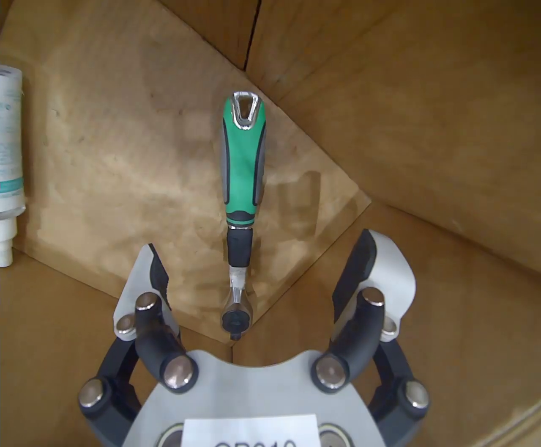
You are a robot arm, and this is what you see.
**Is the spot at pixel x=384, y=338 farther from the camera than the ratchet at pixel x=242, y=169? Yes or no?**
No

